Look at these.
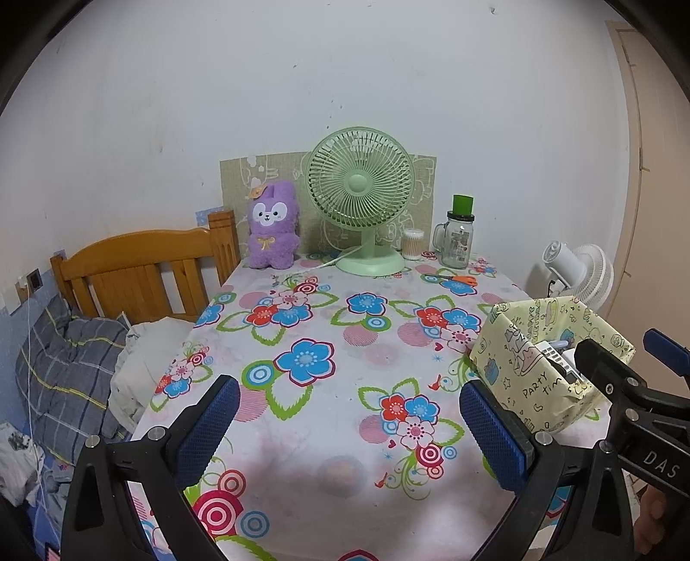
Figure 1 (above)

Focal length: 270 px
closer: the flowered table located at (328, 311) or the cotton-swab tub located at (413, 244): the flowered table
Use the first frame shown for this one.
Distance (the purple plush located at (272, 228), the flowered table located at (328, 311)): 27 centimeters
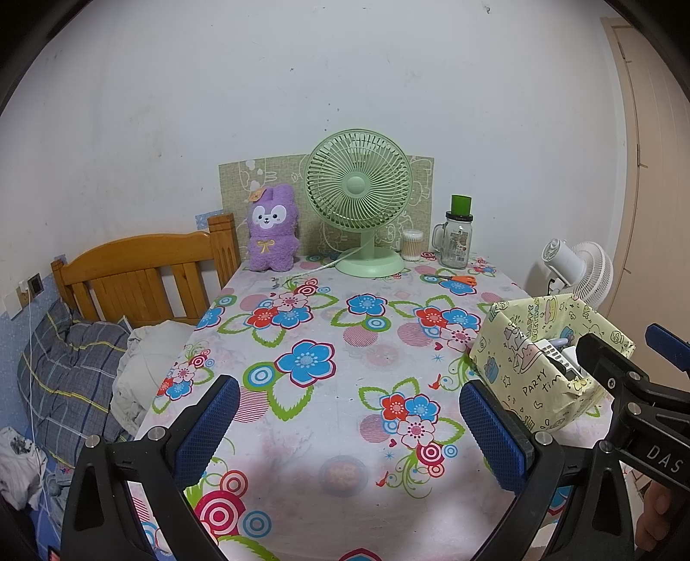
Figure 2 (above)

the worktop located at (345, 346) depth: 39 centimeters
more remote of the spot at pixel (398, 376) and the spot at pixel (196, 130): the spot at pixel (196, 130)
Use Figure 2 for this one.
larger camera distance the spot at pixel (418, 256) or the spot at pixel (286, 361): the spot at pixel (418, 256)
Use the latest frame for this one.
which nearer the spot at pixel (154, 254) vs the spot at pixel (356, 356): the spot at pixel (356, 356)
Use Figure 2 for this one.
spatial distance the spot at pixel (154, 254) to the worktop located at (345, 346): 68 centimeters
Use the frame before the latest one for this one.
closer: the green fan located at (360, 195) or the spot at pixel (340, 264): the green fan located at (360, 195)
